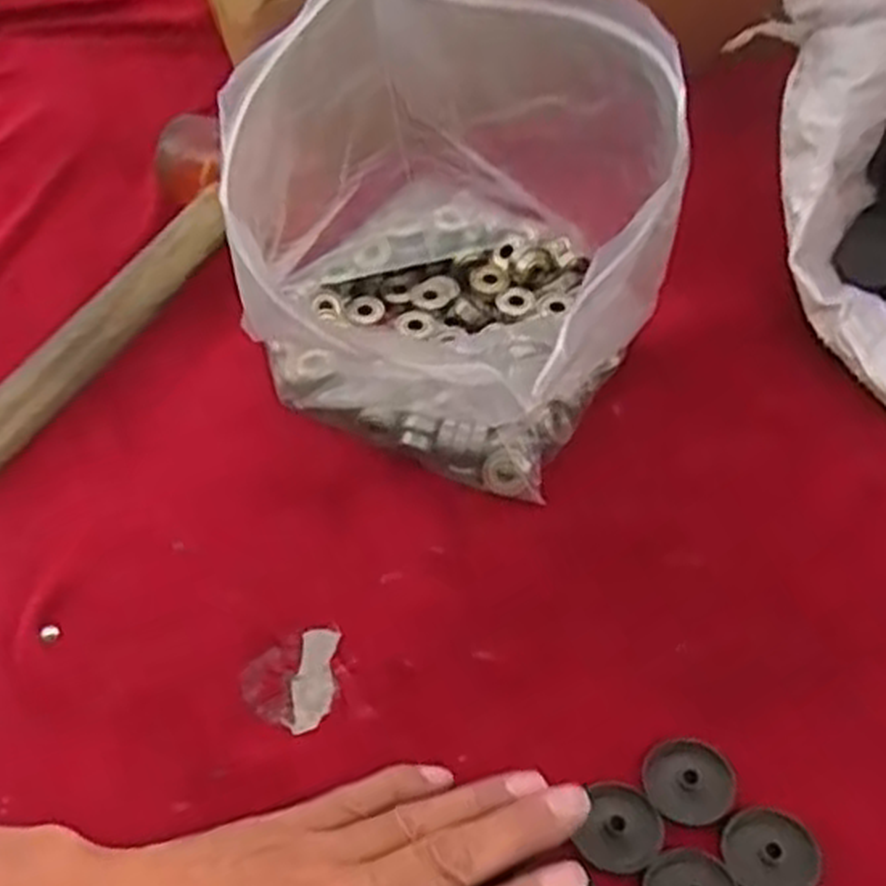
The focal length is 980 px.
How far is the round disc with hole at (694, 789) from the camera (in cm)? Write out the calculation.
Endpoints: (641, 782), (736, 782)
Actual size ≈ 3.6 cm
Size in the image = 736 - 641 = 95 px
Depth = focal length · actual size / size in the image = 980 · 3.6 / 95 = 37.1 cm
